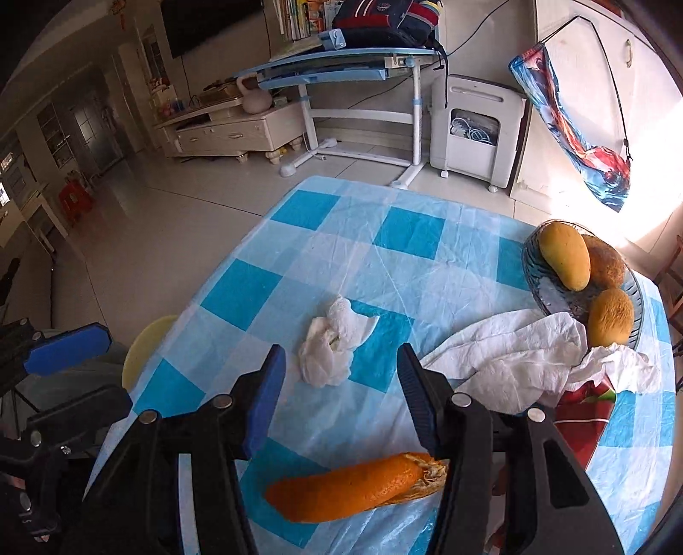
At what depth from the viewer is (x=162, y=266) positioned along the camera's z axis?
930mm

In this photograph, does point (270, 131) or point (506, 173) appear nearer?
point (506, 173)

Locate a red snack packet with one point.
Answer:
[585, 414]

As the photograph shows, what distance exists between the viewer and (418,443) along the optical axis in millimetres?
125

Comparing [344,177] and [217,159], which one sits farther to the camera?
[217,159]

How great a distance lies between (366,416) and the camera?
0.457 ft

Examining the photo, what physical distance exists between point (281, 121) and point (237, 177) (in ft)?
1.29

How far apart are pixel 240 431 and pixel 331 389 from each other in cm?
9.2

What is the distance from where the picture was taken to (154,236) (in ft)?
3.60

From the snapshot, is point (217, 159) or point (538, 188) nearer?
point (538, 188)

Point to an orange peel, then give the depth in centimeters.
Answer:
(354, 491), 9.7 centimeters

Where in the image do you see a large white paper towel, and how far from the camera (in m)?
(512, 354), 0.139 m

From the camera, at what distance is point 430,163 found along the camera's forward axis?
1.01m

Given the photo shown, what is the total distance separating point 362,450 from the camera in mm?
127

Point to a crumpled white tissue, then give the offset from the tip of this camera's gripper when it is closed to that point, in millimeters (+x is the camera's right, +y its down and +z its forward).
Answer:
[329,350], offset (-8, 1, 21)

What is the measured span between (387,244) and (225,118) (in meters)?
1.63

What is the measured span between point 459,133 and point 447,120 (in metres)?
0.08

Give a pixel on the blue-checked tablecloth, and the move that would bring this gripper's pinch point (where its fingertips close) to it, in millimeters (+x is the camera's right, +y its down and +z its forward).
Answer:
(406,231), offset (56, -86, 97)

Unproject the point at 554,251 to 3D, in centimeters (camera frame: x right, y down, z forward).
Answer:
(18.0, -2.9, 16.7)

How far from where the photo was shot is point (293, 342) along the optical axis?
0.17m

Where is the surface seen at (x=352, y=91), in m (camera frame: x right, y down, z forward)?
(0.058, -1.023, 1.103)

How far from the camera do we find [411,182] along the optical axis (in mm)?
1023
